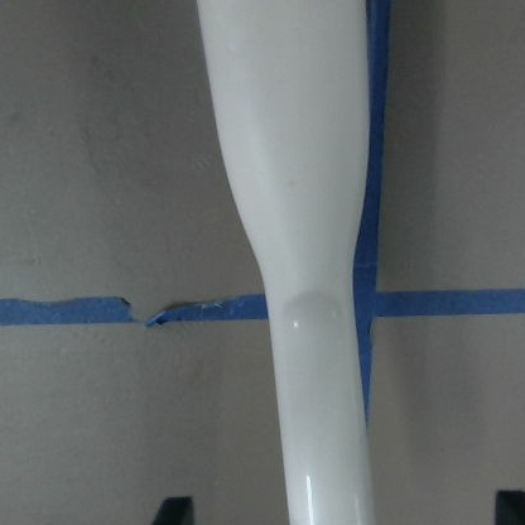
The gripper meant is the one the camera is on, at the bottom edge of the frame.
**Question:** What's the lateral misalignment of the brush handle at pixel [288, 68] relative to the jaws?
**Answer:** 1.4 centimeters to the left.

